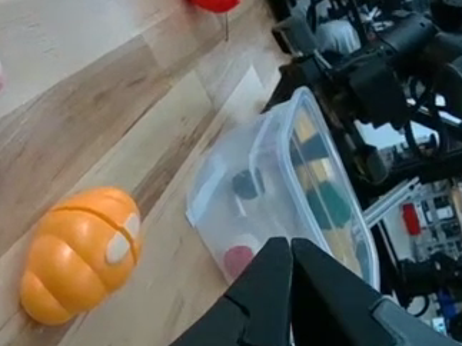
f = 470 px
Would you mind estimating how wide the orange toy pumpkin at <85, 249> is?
About 0.043 m
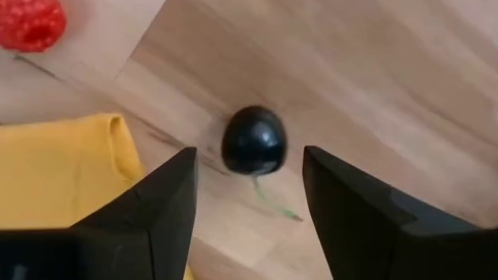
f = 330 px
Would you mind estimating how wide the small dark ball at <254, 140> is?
About 0.024 m
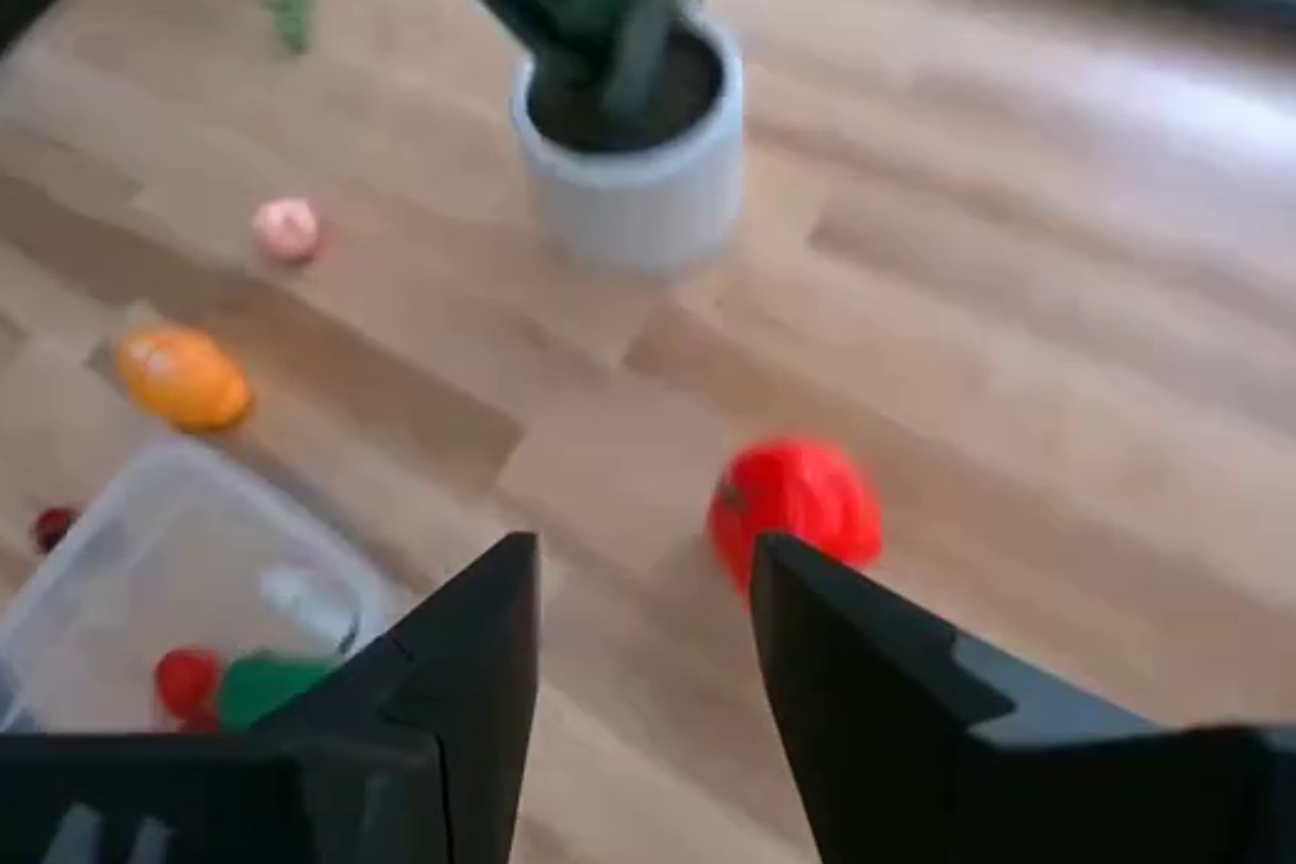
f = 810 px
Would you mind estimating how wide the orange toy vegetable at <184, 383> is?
About 0.042 m
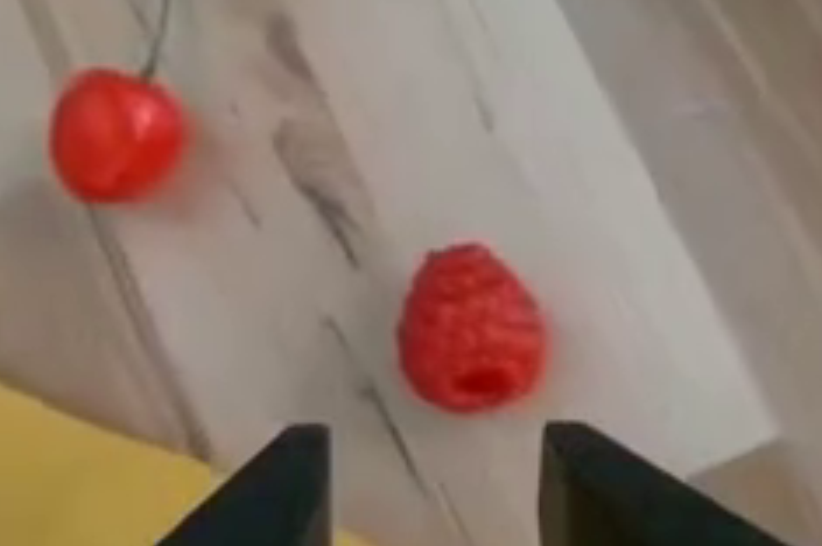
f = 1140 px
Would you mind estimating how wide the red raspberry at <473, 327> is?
About 0.022 m
